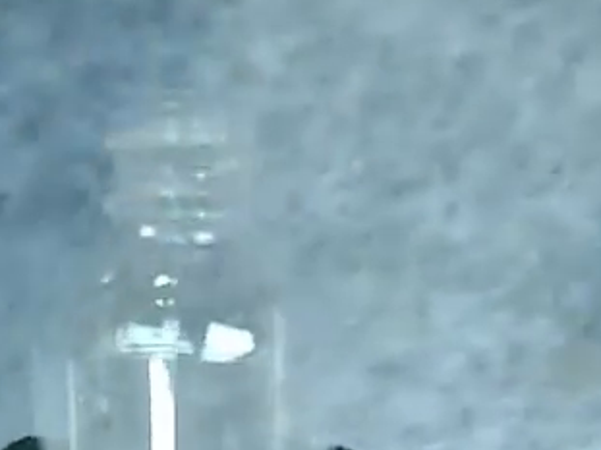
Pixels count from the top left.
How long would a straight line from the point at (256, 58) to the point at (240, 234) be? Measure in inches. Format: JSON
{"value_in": 1.0}
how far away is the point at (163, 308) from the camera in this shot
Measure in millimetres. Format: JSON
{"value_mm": 129}
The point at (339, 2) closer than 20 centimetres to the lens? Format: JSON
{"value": true}
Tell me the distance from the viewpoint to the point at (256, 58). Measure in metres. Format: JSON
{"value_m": 0.130}
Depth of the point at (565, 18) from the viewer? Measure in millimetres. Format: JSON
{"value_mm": 132}
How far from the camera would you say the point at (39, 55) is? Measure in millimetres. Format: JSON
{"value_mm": 128}
